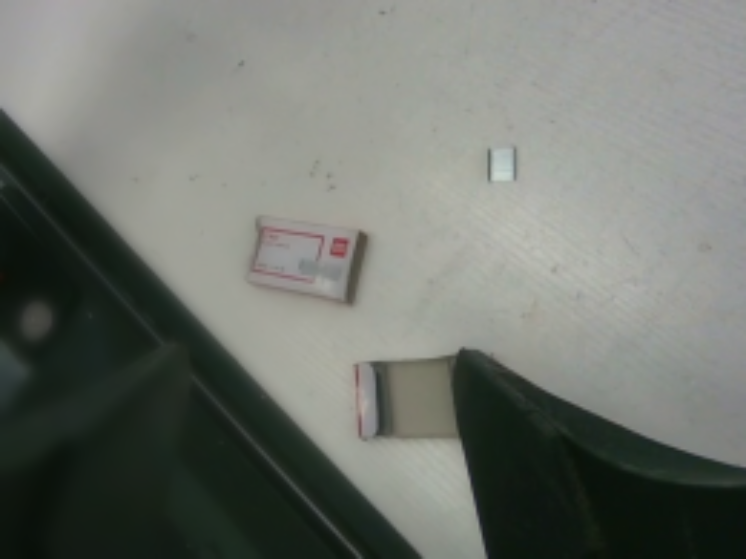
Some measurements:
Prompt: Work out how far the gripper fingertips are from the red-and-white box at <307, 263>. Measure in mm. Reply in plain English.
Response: It's 161 mm.

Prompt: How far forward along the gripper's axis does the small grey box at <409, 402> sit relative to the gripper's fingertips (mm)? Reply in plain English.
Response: 56 mm along the approach axis.

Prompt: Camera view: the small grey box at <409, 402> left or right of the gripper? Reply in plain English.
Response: Right, I think.

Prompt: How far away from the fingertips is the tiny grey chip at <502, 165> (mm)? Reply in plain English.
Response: Estimated at 179 mm.

